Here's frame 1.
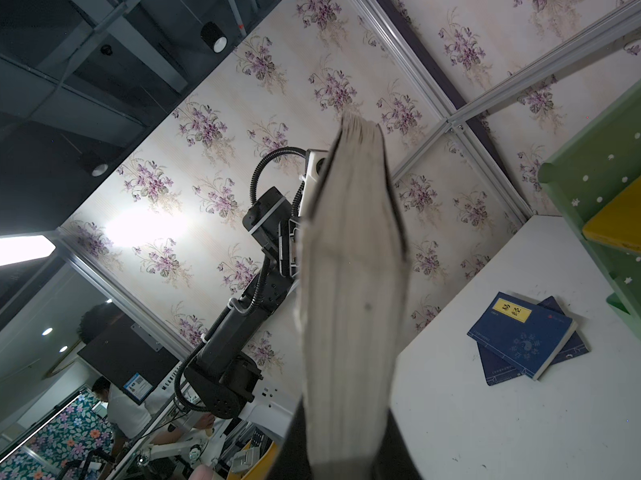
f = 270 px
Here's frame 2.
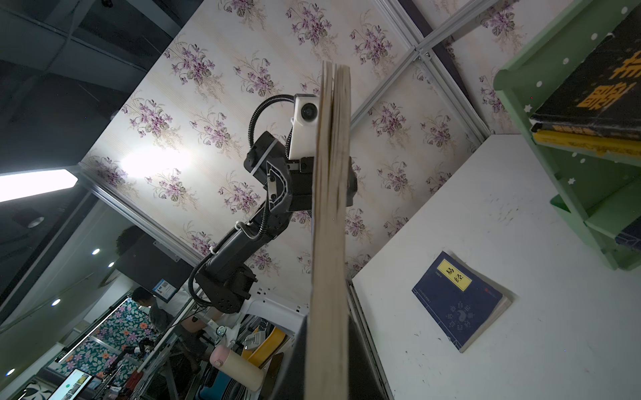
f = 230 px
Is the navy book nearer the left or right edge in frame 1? Right.
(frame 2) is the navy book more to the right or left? Right.
